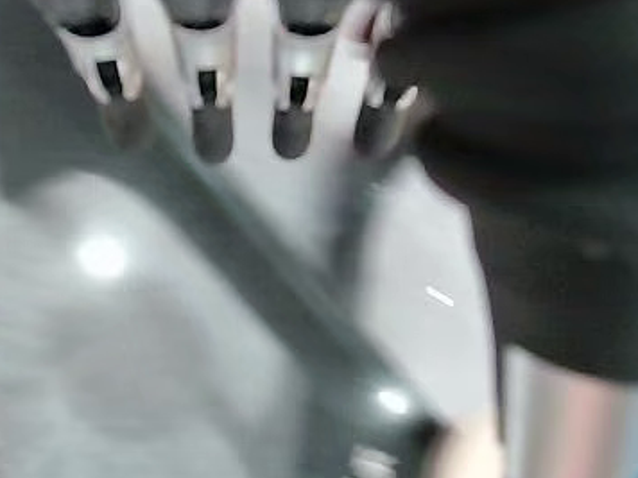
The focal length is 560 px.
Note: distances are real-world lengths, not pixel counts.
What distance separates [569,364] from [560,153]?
0.190 feet

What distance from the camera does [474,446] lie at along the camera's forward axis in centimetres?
44.3

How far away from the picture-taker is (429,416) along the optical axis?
47.3cm

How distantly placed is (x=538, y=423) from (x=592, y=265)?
65mm

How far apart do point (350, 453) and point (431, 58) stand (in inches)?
15.91

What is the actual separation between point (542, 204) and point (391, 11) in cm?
2.5

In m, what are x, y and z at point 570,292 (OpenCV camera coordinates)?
(0.038, 0.009, 0.090)

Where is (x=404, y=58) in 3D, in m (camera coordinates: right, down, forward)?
(0.009, -0.019, 0.064)

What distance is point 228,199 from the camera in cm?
42.9

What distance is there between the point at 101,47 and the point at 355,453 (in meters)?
0.361

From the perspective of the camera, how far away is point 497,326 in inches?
4.31

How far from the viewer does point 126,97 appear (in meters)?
0.169

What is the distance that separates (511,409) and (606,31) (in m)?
0.092

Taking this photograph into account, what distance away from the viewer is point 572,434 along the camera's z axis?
0.111m

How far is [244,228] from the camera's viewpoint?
43.0 cm

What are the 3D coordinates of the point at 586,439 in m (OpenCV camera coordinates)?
(0.051, 0.039, 0.110)

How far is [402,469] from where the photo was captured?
17.31 inches

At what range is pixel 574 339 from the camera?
0.098 meters
